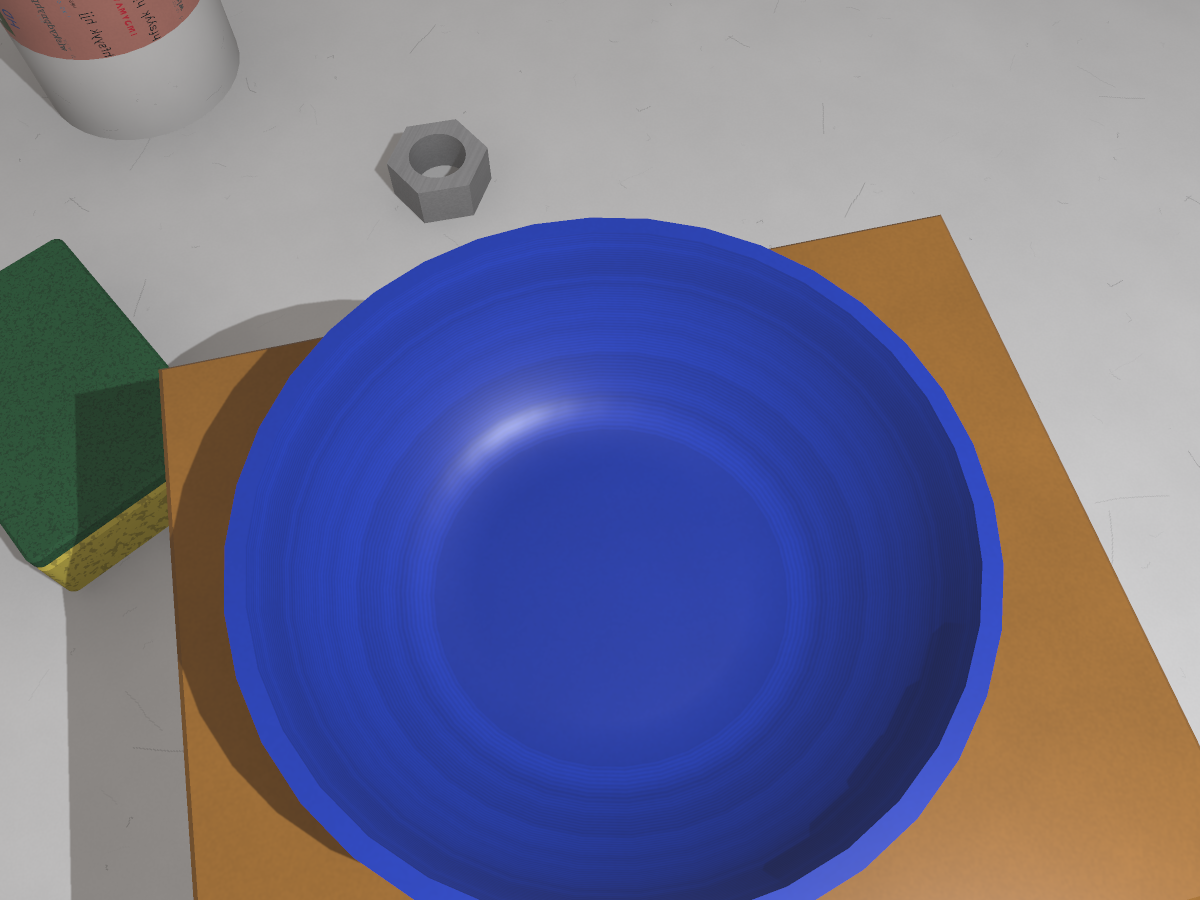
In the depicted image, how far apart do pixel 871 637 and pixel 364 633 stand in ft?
0.26

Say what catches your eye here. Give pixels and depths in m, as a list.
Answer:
- nut (436, 152): 0.392 m
- bowl (613, 573): 0.177 m

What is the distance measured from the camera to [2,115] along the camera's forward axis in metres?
0.41

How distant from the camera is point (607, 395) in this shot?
0.617 ft

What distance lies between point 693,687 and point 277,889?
71 millimetres

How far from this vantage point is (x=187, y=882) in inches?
11.25

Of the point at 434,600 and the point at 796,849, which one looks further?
the point at 434,600

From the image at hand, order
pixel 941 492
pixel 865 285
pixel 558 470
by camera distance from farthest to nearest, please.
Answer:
1. pixel 865 285
2. pixel 558 470
3. pixel 941 492

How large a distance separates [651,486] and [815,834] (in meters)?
0.07

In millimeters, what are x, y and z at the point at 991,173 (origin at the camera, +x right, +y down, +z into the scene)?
(150, -106, 399)

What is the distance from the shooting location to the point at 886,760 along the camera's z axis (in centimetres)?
14.4

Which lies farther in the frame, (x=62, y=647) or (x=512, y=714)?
(x=62, y=647)

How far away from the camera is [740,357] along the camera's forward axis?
18.2 centimetres

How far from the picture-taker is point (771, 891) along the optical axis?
5.11 inches

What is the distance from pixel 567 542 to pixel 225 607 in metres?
0.06

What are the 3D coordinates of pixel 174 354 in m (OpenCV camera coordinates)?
(-0.148, -0.033, 0.361)

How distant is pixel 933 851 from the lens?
0.16m

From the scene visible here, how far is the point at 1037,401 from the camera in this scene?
354 millimetres
